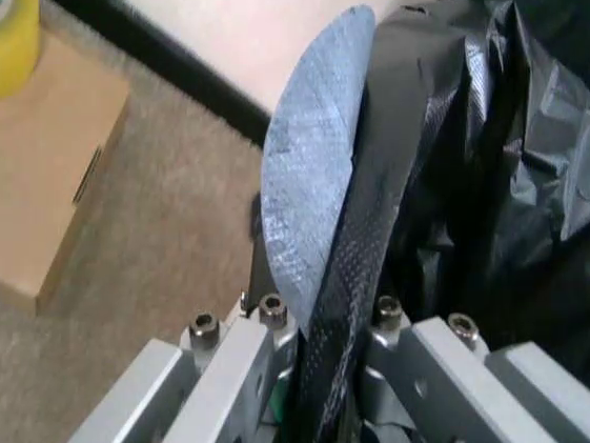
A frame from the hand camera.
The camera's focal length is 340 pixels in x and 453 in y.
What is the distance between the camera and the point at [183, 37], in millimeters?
399mm
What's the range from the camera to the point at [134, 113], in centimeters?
39.8cm
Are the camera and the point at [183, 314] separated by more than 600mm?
Nope
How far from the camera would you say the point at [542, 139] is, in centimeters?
17.8cm
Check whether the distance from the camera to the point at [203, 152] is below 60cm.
Yep
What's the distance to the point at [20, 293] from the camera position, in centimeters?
24.8cm
